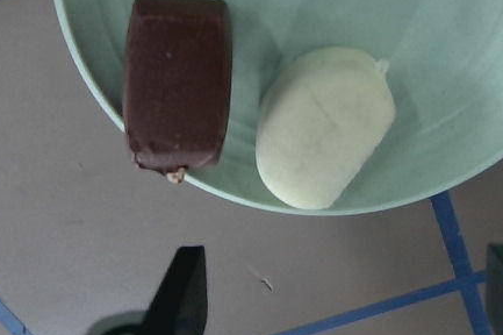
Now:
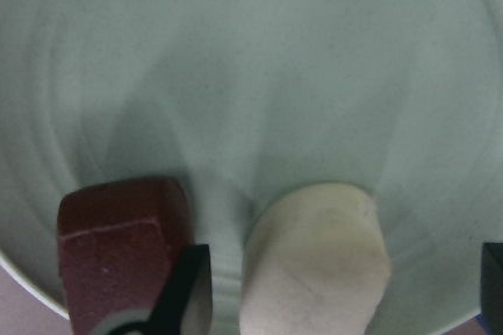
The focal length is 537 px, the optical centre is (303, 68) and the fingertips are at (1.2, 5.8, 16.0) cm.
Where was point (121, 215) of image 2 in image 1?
[191, 13]
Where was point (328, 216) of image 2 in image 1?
[351, 64]
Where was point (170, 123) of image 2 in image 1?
out of view
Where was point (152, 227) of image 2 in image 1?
[215, 28]
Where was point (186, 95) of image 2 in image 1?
out of view
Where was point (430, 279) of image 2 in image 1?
[412, 157]
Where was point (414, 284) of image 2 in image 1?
[397, 159]
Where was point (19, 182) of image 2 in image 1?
out of view
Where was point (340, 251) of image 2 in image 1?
[359, 89]
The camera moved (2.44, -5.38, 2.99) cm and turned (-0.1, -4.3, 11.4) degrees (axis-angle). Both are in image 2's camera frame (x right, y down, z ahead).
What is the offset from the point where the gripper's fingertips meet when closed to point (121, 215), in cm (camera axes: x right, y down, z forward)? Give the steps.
Same point in image 1: (191, 13)
Lens distortion: small
Corrected for the turn = (191, 13) rotated by (0.1, 4.3, -11.4) degrees = (224, 32)
Disparity in y = 32 - 215 = -183 px
Pixels from centre = 32 - 68 = -36 px
Depth = (focal length * move down - pixels from centre * move ahead) / disparity = (537 * (-5.38) - (-36) * 2.99) / (-183) = (-2889.06 - (-107.64)) / (-183) = -2781.42 / (-183) = 15.2 cm
Right of the camera = (x - centre x) * depth / focal length = (121 - 303) * 15.2 / 537 = -5.2 cm
Down from the camera = (y - centre y) * depth / focal length = (215 - 68) * 15.2 / 537 = 4.2 cm
Offset = (right, down, depth) - fingertips = (-5.2, 4.2, 15.2) - (1.2, 5.8, 16.0) = (-6.4, -1.6, -0.8) cm
Is that point where the fingertips would close? no
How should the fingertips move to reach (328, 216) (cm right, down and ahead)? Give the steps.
Same point in image 1: (351, 64)
Lens distortion: small
Corrected for the turn = (351, 64) rotated by (0.1, 4.3, -11.4) degrees = (390, 50)
Disparity in y = 50 - 216 = -166 px
Pixels from centre = 50 - 68 = -18 px
Depth = (focal length * move down - pixels from centre * move ahead) / disparity = (537 * (-5.38) - (-18) * 2.99) / (-166) = (-2889.06 - (-53.82)) / (-166) = -2835.24 / (-166) = 17.1 cm
Right of the camera = (x - centre x) * depth / focal length = (328 - 303) * 17.1 / 537 = 0.8 cm
Down from the camera = (y - centre y) * depth / focal length = (216 - 68) * 17.1 / 537 = 4.7 cm
Offset = (right, down, depth) - fingertips = (0.8, 4.7, 17.1) - (1.2, 5.8, 16.0) = (-0.4, -1.1, 1.1) cm
Is that point where the fingertips would close? maybe
